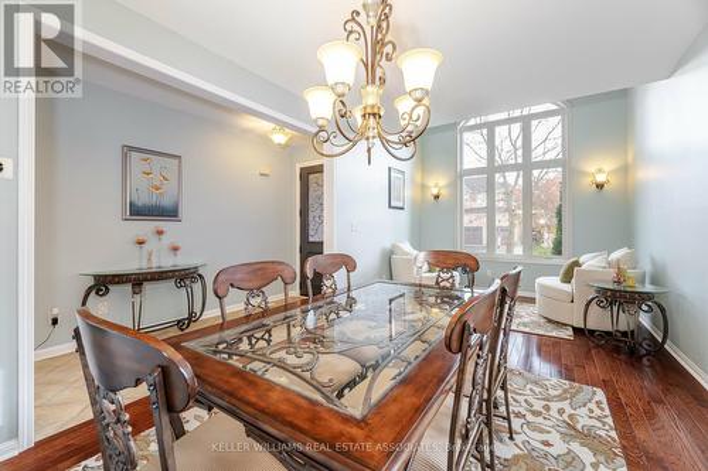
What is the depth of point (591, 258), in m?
3.719
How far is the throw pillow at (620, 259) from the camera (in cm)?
330.5
